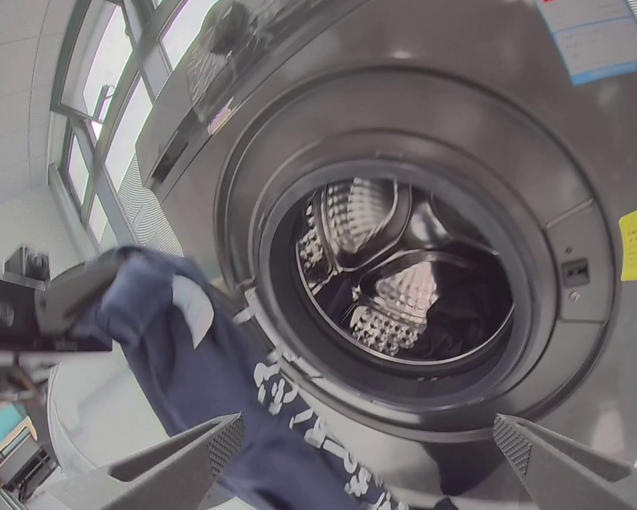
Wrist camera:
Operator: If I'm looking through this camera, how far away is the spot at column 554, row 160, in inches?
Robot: Roughly 5.3in
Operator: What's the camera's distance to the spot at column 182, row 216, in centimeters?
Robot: Roughly 39.5cm
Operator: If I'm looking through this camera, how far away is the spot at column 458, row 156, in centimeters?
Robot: Roughly 17.8cm
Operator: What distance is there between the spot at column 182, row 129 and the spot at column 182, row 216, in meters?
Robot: Roughly 0.137m
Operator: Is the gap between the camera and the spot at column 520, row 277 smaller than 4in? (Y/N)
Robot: N
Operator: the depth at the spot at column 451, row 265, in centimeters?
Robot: Roughly 48.7cm
